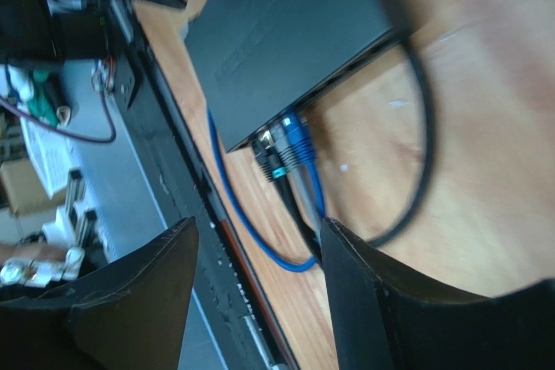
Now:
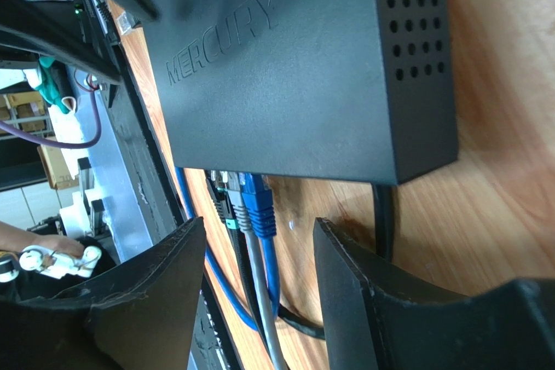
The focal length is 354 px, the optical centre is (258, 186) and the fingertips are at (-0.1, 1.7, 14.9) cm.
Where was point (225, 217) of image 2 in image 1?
[273, 169]
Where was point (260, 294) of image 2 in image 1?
[318, 229]
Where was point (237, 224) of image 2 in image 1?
[286, 168]
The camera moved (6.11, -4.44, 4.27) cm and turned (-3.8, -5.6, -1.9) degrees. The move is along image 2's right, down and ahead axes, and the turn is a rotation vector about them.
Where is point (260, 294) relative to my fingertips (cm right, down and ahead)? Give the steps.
Match in image 1: (318, 229)
Lens distortion: small
With the camera's turn undone = (318, 229) rotated by (3.8, 5.6, 1.9) degrees = (353, 209)
Shift in x = 353 − 260 = 93 px
Pixels from centre = 353 − 258 = 95 px
Depth = (focal length × move right − pixels from centre × move ahead) / shift = (354 × 6.11 − 95 × 4.27) / 93 = (2162.94 − 405.65) / 93 = 1757.29 / 93 = 18.9 cm
Right of the camera = (x − centre x) × depth / focal length = (260 − 258) × 18.9 / 354 = 0.1 cm
Down from the camera = (y − centre y) × depth / focal length = (294 − 186) × 18.9 / 354 = 5.8 cm
From the fingertips = (right, down, depth) − fingertips = (0.1, 5.8, 18.9) − (-0.1, 1.7, 14.9) = (0.2, 4.1, 4.0) cm
Would closing now pinch that exact spot? no
